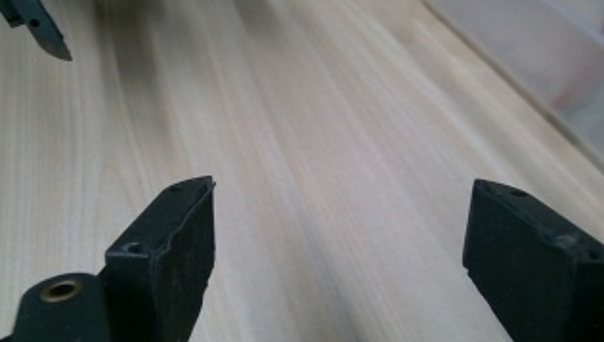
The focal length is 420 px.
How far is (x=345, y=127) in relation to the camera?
0.196 meters

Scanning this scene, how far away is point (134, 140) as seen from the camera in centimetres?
20.3

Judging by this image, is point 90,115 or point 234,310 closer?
point 234,310

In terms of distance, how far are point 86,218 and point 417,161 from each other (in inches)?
5.73

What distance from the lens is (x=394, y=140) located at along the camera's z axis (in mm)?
188

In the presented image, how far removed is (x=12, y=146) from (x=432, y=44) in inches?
8.81

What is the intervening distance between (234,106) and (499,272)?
15.6 cm

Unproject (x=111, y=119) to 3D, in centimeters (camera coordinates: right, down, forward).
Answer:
(-9.8, -2.6, 21.2)

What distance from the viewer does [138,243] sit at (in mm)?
68

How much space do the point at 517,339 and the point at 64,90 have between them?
0.241m

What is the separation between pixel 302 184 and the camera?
0.588ft

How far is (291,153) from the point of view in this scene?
18.9 centimetres

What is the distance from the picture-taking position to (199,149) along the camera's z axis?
0.196m

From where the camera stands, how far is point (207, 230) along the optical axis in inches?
3.52

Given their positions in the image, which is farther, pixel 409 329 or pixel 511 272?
pixel 409 329

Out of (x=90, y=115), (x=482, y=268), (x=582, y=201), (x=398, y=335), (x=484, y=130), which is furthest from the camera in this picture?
(x=90, y=115)

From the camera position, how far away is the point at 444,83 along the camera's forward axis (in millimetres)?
207

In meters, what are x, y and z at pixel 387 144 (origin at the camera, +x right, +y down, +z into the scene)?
(0.038, -0.012, 0.188)

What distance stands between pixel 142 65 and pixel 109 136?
5.2cm

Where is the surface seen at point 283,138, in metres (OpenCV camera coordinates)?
(-0.009, -0.015, 0.195)

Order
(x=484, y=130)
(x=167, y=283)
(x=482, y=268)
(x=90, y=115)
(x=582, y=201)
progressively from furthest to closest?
(x=90, y=115) → (x=484, y=130) → (x=582, y=201) → (x=482, y=268) → (x=167, y=283)

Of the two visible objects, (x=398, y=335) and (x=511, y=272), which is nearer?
(x=511, y=272)

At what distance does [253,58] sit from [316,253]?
0.122 metres
